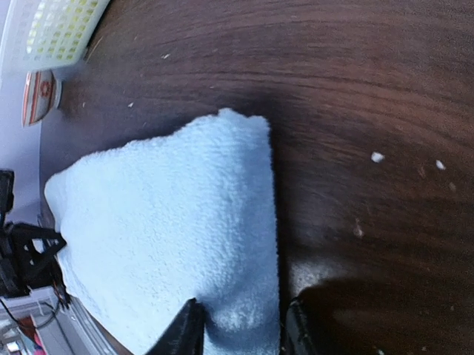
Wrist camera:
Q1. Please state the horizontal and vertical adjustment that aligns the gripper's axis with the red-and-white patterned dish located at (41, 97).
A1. Left: 29.6 centimetres / up: 8.2 centimetres.

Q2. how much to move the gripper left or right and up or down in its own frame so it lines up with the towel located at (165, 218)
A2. Left: 3.7 centimetres / up: 2.4 centimetres.

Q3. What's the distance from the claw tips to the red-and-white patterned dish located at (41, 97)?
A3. Roughly 38.7 centimetres.

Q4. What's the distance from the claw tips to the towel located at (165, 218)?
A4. Roughly 5.4 centimetres.

